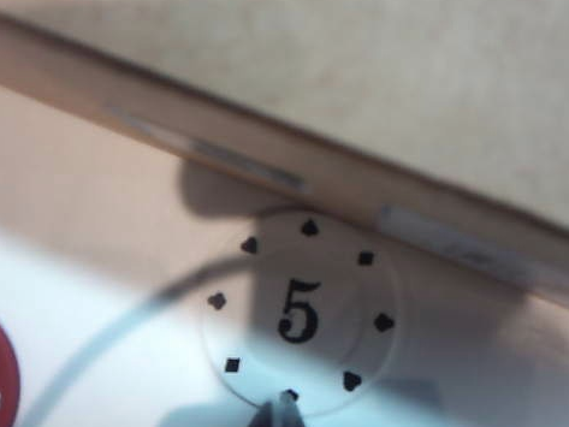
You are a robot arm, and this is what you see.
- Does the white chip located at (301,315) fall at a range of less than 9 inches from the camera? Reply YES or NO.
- YES
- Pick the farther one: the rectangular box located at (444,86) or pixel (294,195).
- pixel (294,195)
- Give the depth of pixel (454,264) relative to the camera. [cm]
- 10 centimetres
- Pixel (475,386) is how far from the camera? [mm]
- 102 millimetres
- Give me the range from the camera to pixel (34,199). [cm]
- 12 centimetres
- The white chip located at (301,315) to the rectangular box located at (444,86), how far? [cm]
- 7 centimetres
